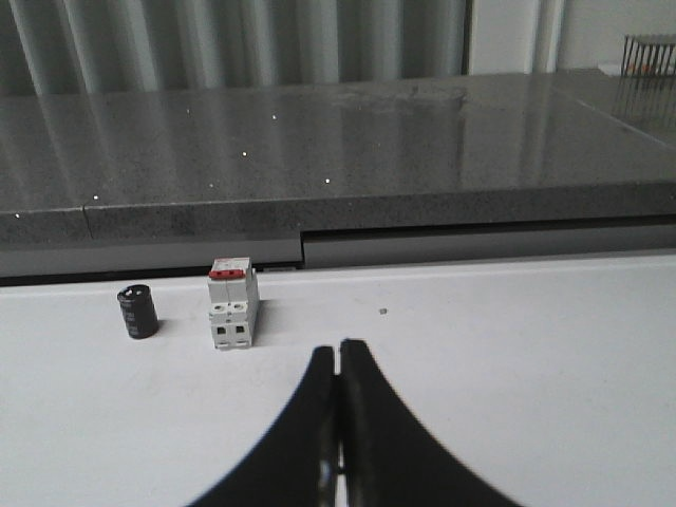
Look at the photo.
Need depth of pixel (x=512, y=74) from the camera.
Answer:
Roughly 42.0 inches from the viewpoint.
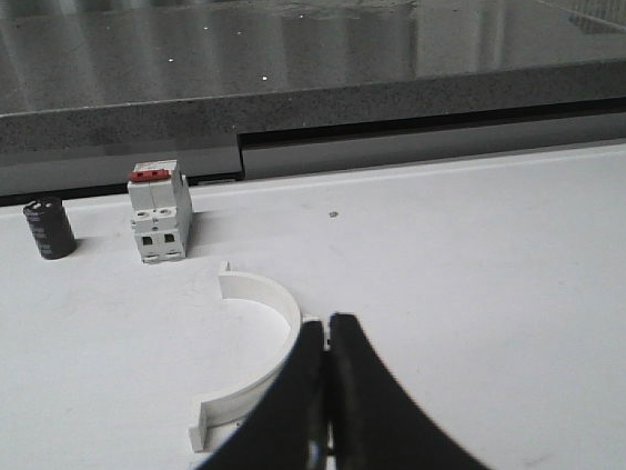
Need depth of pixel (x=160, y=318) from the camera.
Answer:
Roughly 15.7 inches from the viewpoint.
